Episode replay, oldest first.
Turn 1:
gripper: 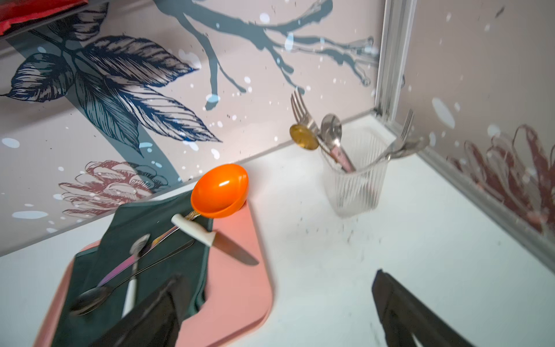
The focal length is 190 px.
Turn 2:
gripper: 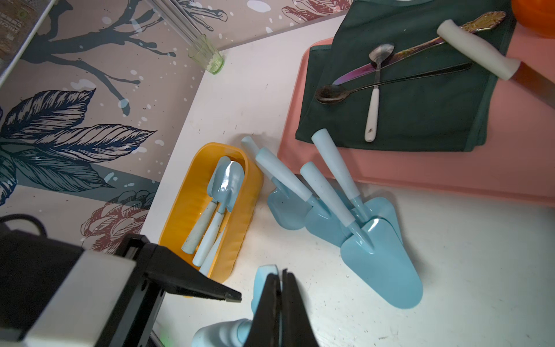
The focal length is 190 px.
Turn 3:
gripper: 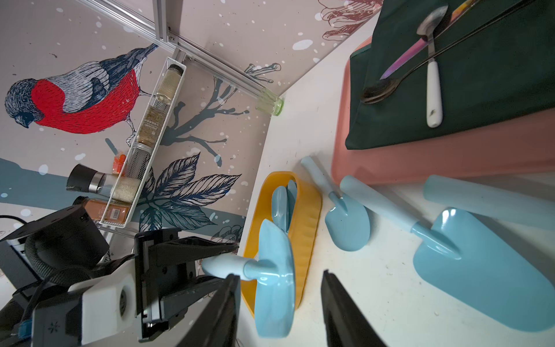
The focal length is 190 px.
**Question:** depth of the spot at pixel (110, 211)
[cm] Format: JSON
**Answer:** {"estimate_cm": 47.0}

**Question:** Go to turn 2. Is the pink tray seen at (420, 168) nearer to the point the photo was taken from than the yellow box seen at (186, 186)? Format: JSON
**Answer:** {"estimate": true}

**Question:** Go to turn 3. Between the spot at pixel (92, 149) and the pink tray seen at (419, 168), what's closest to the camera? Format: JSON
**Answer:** {"estimate": "pink tray seen at (419, 168)"}

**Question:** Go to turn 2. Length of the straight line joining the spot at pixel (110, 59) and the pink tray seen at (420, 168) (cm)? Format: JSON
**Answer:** {"estimate_cm": 72.4}

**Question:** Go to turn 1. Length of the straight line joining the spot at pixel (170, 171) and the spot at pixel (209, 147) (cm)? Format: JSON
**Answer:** {"estimate_cm": 12.3}

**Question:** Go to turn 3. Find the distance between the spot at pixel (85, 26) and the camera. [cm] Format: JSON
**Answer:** {"estimate_cm": 56.0}

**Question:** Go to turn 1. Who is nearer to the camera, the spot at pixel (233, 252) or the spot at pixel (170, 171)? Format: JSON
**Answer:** {"estimate": "spot at pixel (233, 252)"}

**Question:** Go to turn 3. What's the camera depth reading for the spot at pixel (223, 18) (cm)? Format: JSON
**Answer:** {"estimate_cm": 56.1}

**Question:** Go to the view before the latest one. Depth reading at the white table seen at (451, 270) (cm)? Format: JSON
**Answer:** {"estimate_cm": 21.5}

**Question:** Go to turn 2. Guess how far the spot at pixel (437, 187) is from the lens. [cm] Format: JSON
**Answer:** {"estimate_cm": 24.1}

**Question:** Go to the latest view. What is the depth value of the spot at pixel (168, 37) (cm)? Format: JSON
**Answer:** {"estimate_cm": 61.6}

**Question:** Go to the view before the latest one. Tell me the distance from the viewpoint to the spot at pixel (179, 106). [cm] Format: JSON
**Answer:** {"estimate_cm": 65.9}

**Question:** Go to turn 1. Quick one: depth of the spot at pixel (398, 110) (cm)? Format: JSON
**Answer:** {"estimate_cm": 50.0}

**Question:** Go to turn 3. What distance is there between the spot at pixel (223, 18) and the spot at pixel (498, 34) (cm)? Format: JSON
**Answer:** {"estimate_cm": 59.7}

